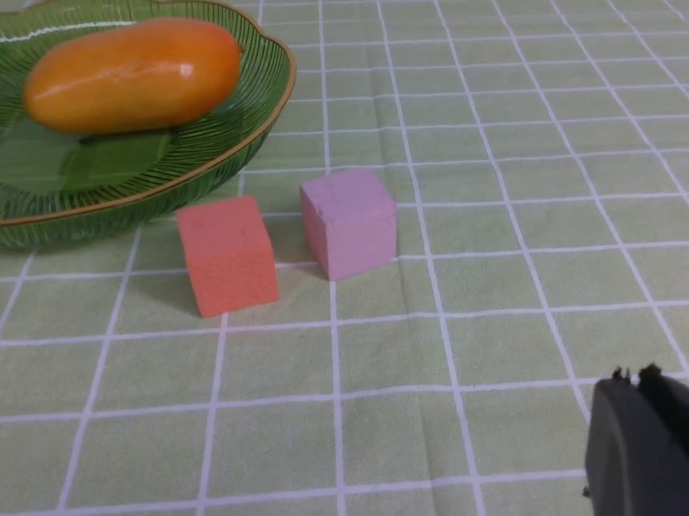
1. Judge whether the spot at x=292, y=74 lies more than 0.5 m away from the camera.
No
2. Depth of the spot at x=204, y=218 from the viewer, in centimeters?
28.9 cm
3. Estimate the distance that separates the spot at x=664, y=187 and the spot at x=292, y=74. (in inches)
8.5 in
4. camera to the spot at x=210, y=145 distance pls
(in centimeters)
38.8 cm
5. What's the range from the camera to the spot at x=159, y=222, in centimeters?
34.5 cm
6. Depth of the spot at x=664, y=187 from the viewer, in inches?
13.8 in
